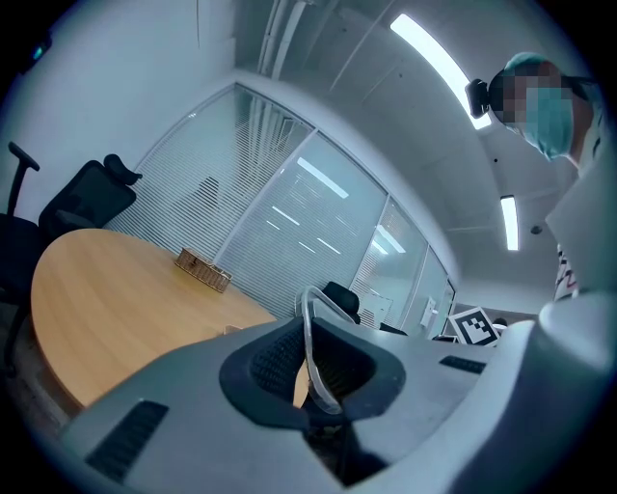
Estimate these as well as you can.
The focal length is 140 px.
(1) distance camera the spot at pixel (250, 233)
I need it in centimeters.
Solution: 108.6cm.
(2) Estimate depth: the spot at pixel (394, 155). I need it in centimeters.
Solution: 184.2cm.
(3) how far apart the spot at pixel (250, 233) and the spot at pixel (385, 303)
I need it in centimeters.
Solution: 166.7cm.
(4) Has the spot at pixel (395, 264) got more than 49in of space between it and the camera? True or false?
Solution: True.
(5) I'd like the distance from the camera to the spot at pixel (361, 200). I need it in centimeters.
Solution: 149.9cm.
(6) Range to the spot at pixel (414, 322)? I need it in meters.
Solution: 1.817m.
